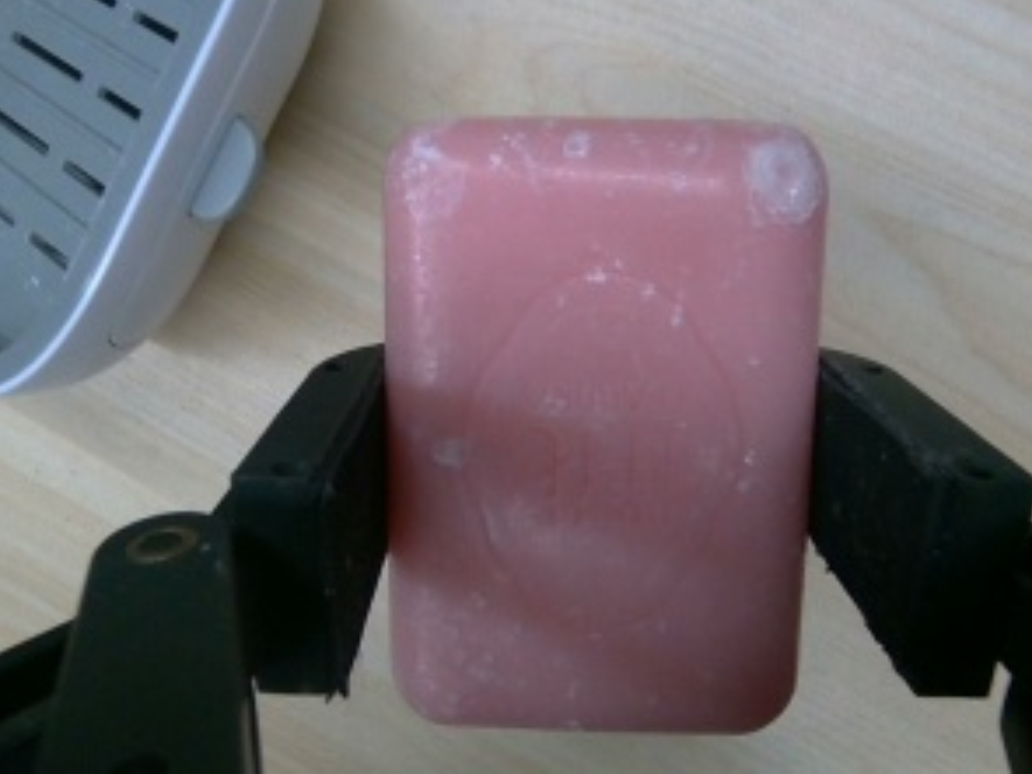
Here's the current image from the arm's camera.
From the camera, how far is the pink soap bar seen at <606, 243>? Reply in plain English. The depth of the pink soap bar seen at <606, 243> is 8.0 centimeters.
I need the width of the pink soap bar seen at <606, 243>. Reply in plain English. The pink soap bar seen at <606, 243> has a width of 4.7 centimeters.
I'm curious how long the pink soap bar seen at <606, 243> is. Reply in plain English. The span of the pink soap bar seen at <606, 243> along its longest direction is 6.8 centimeters.
